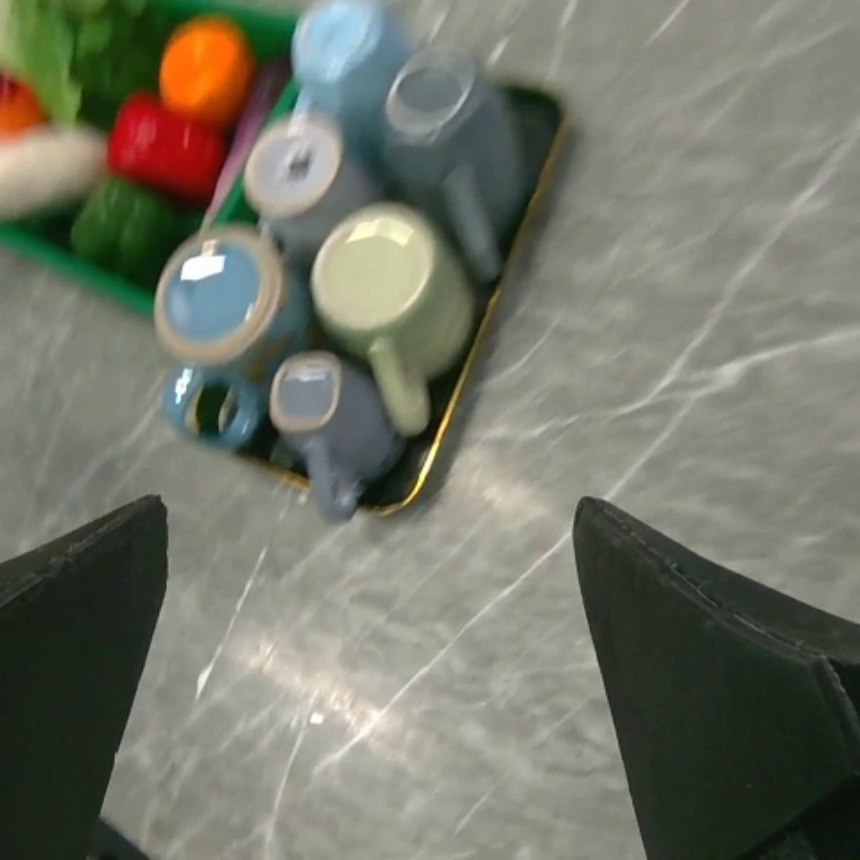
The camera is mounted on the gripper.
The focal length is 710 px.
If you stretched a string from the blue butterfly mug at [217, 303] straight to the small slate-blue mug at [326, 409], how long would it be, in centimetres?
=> 8.7 centimetres
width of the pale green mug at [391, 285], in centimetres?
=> 8.3 centimetres
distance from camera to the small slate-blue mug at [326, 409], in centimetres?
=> 39.1 centimetres
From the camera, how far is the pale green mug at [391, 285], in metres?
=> 0.399 metres
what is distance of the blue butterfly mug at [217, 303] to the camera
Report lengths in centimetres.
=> 39.9 centimetres
